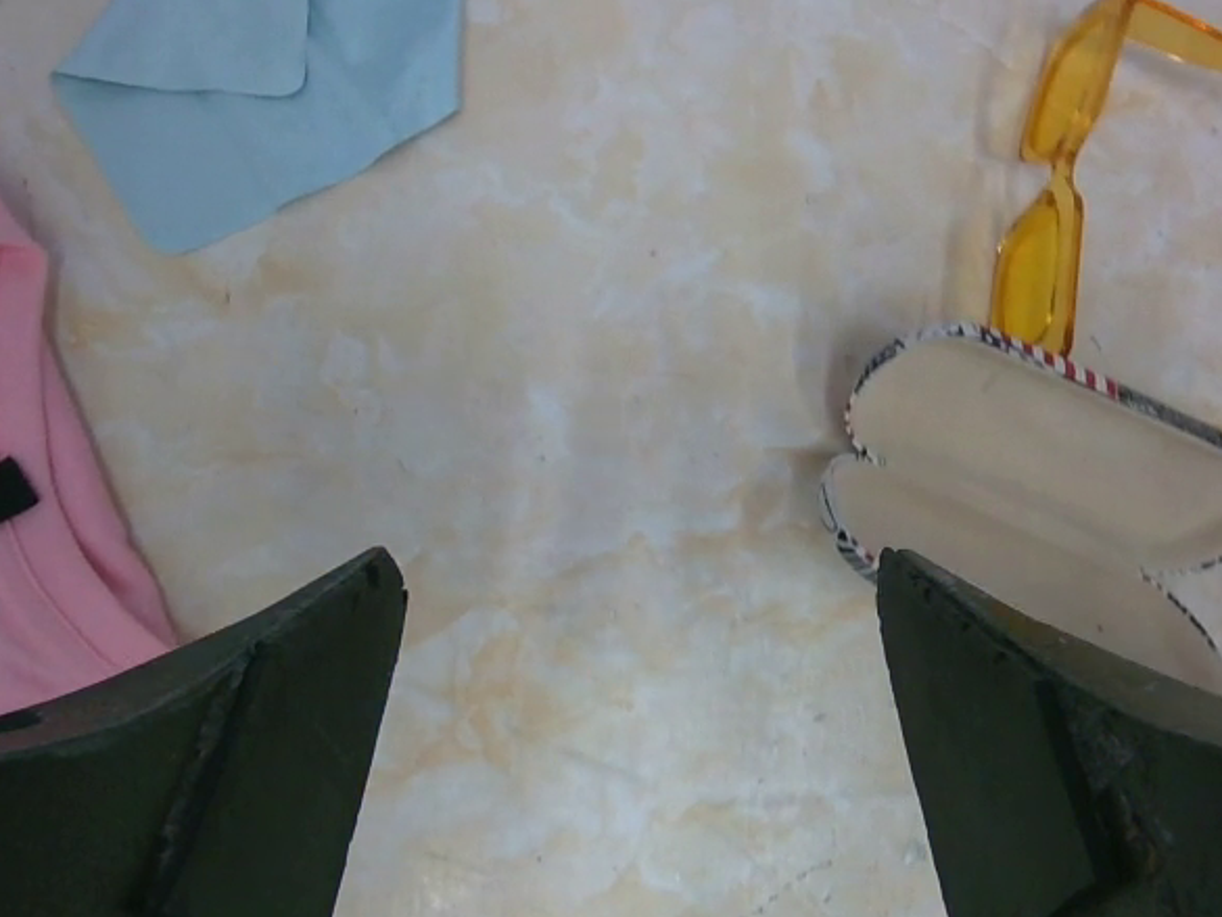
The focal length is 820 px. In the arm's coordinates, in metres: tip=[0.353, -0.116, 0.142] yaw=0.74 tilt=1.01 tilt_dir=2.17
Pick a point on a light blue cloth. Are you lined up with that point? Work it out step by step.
Light blue cloth: at (228, 90)
Where the gripper would land if lowered vertically: (564, 569)
Offset right in the image ≈ -0.109 m
Offset up in the image ≈ 0.149 m
Image right, in the arm's axes = (cos(yaw), sin(yaw)) = (cos(0.74), sin(0.74)) = (0.738, 0.674)
Image up, in the arm's axes = (-sin(yaw), cos(yaw)) = (-0.674, 0.738)
Move = offset right * image right + offset up * image up = -0.109 * (0.738, 0.674) + 0.149 * (-0.674, 0.738) = (-0.181, 0.036) m
New position = tip + move = (0.353, -0.116) + (-0.181, 0.036) = (0.172, -0.080) m
Length of the move = sqrt((-0.181)^2 + 0.036^2) = 0.185 m
Lined up (within 0.02 m)? 0.185 >= 0.02, so no
